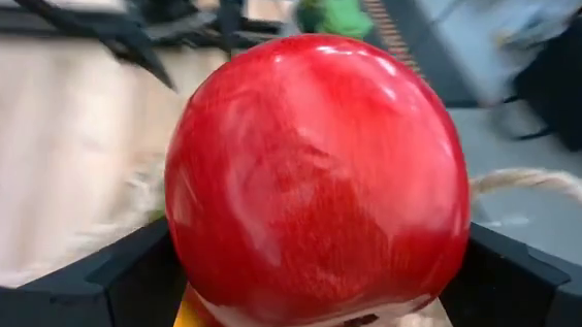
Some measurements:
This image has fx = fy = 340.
### Estimate the camera's range to the apple at [318, 182]. [centimetres] Reply in plain English.
Close to 6.7 cm.

### What is the distance between the camera and the point at [396, 50] (centimetres)? Reply in plain English.
It's roughly 226.6 cm from the lens.

### Need depth of the point at [253, 115] from the camera. [centimetres] Reply in plain English.
6.9 cm from the camera.

### For the log: distance between the apple at [318, 182] and the point at [444, 21] (centimetres)? Reply in plain English.
About 305.9 cm apart.

### How far away does the point at [86, 37] sit from the point where this was shot (centimetres)? Reply in plain English.
57.4 cm.

### How far is the point at [573, 97] located from the point at [253, 115] (centimetres)? Reply in plain English.
~258.3 cm

### Given 100 cm, is the point at [444, 21] nearer the camera than that? Reply YES or NO.
NO

### Say how far the point at [550, 320] is from the point at [86, 37]. [centimetres] Reply in plain English.
Roughly 70.2 cm in a straight line.

